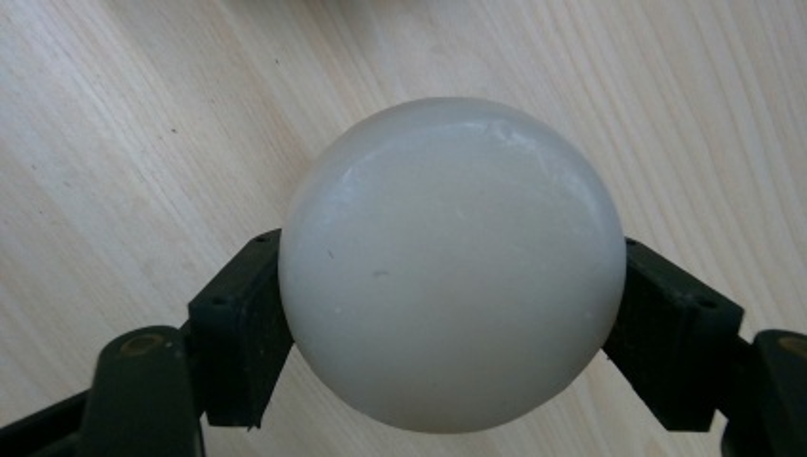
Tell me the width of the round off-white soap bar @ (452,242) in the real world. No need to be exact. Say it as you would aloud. Sixty-five millimetres
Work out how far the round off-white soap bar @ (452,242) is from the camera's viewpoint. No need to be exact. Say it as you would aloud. Seventy-one millimetres
